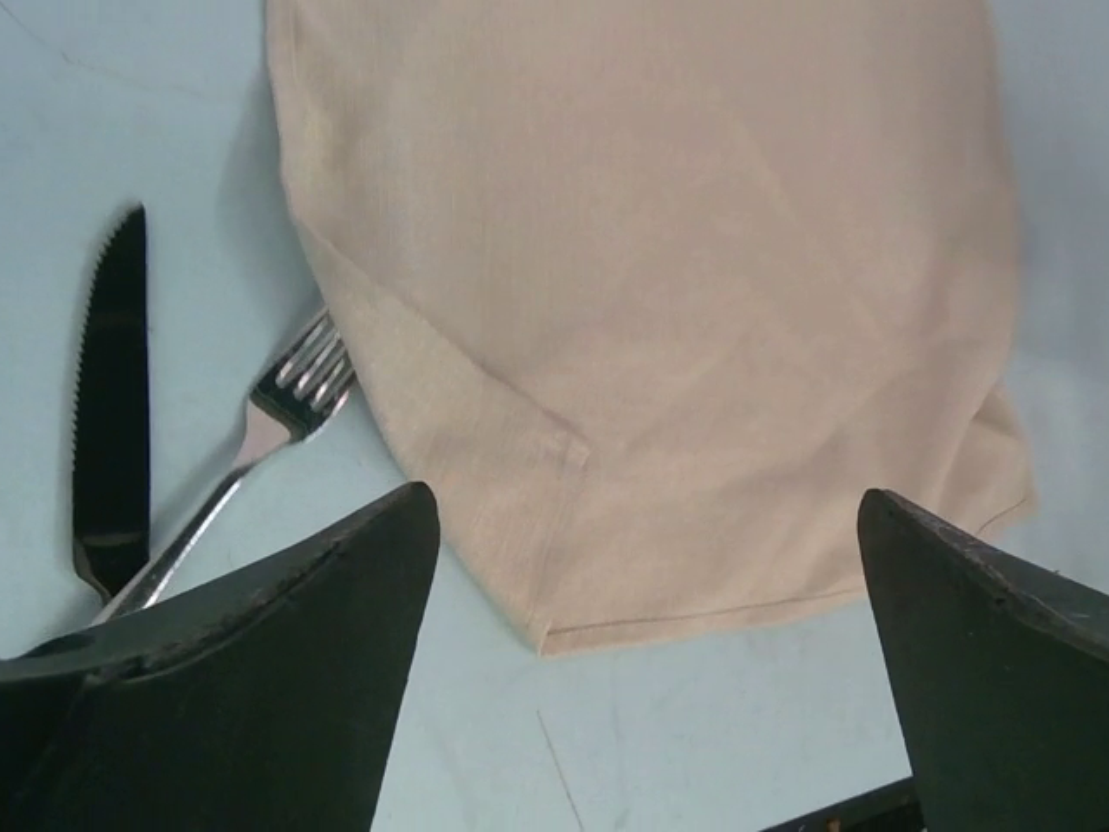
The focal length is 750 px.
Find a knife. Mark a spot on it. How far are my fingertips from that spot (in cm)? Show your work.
Where the fingertips would meet: pixel (642, 508), depth ~ 14.9 cm
Knife: pixel (113, 397), depth ~ 23.0 cm
Ahead = object depth - fingertip depth = 23.0 - 14.9 = 8.1 cm
Right of the fingertips ~ -16.6 cm
Down from the fingertips ~ -2.4 cm
Total distance = sqrt(ahead**2 + right**2 + down**2) = sqrt(8.1**2 + (-16.6)**2 + (-2.4)**2) = 18.6 cm
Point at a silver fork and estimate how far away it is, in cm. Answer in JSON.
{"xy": [302, 389], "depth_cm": 26.3}
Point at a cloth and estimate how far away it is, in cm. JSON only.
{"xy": [654, 203], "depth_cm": 36.4}
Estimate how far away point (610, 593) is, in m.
0.320
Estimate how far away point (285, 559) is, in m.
0.104
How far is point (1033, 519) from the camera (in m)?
0.505
